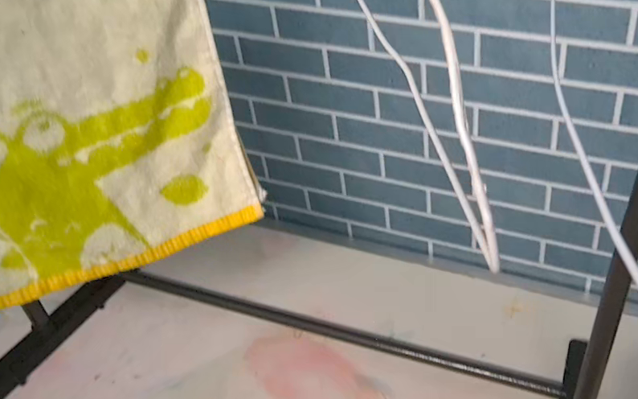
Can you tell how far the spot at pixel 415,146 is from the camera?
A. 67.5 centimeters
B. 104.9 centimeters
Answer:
A
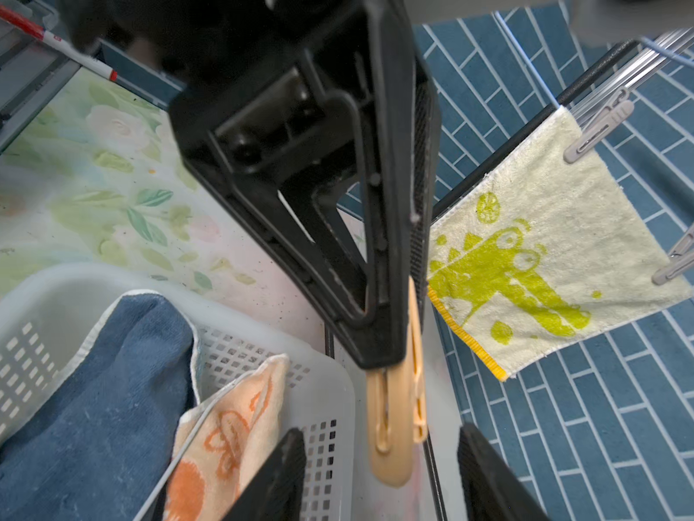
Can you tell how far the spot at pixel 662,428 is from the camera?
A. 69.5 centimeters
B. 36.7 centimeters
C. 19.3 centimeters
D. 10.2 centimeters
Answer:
B
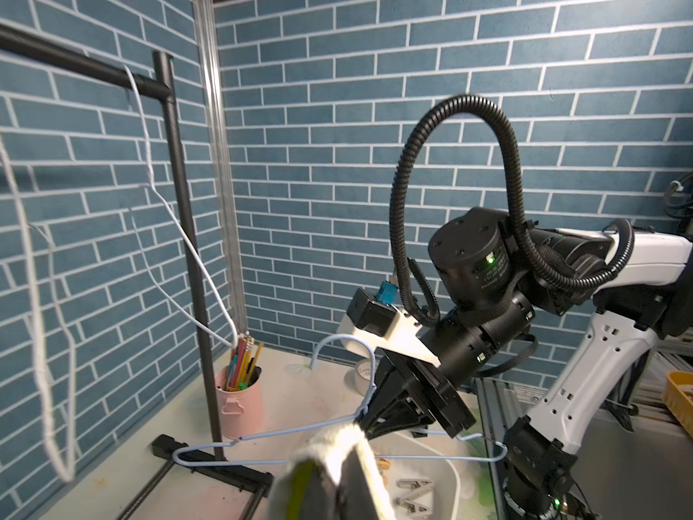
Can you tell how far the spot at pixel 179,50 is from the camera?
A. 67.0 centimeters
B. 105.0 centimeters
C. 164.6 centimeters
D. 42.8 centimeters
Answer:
A
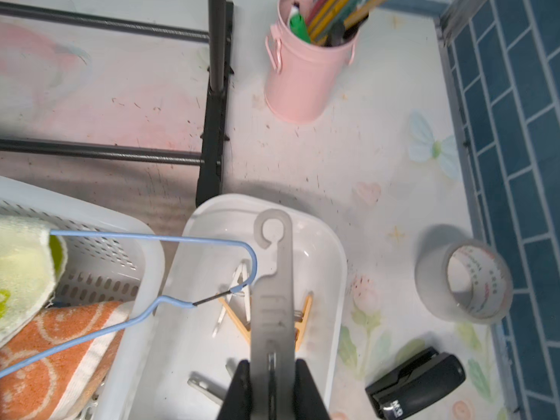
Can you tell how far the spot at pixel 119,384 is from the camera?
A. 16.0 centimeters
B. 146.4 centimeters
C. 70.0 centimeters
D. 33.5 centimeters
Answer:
A
